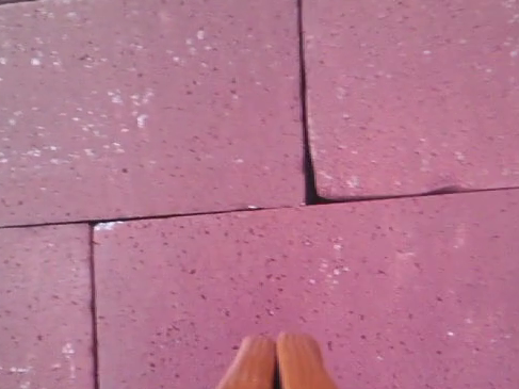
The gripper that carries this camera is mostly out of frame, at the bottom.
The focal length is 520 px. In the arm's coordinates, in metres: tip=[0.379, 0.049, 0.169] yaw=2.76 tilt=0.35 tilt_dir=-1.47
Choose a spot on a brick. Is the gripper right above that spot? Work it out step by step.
Brick: at (346, 320)
Going straight down, the gripper lands at: (321, 285)
Offset right in the picture ≈ 0.013 m
Offset up in the picture ≈ -0.016 m
Picture right, in the arm's axes = (cos(yaw), sin(yaw)) = (cos(2.76), sin(2.76)) = (-0.928, 0.372)
Picture up, in the arm's axes = (-sin(yaw), cos(yaw)) = (-0.372, -0.928)
Move = offset right × picture right + offset up × picture up = 0.013 × (-0.928, 0.372) + (-0.016) × (-0.372, -0.928) = (-0.006, 0.020) m
New position = tip + move = (0.379, 0.049) + (-0.006, 0.020) = (0.373, 0.069) m
Distance to move = √((-0.006)² + 0.020²) = 0.021 m
Lined up (within 0.02 m)? 0.021 ≥ 0.02, so no
